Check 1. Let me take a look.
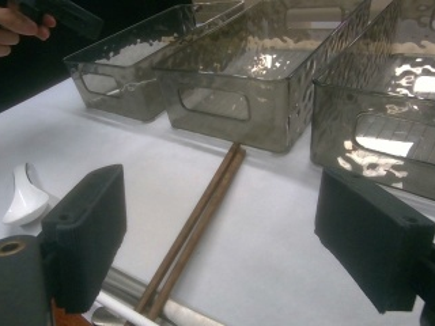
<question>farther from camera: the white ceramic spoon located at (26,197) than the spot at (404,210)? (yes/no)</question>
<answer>yes</answer>
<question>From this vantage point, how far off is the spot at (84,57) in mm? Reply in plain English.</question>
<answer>Roughly 431 mm from the viewpoint.</answer>
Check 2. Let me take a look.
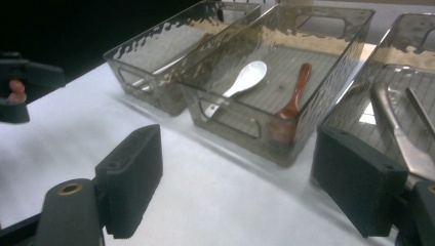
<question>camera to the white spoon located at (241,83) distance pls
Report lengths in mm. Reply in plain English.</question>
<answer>About 348 mm.</answer>
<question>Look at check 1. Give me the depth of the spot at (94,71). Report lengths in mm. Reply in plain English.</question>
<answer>About 370 mm.</answer>
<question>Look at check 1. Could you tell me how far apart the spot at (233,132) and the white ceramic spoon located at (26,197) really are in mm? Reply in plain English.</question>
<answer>I get 215 mm.</answer>
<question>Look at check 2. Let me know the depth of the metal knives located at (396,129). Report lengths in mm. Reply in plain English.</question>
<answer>Estimated at 237 mm.</answer>
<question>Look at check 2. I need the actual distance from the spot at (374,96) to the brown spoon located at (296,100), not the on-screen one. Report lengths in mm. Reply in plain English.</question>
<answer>Straight line: 99 mm.</answer>
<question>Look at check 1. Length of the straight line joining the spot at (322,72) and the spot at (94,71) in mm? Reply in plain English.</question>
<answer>My estimate is 281 mm.</answer>
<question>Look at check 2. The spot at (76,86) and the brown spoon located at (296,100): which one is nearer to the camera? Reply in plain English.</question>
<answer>The closer one is the brown spoon located at (296,100).</answer>
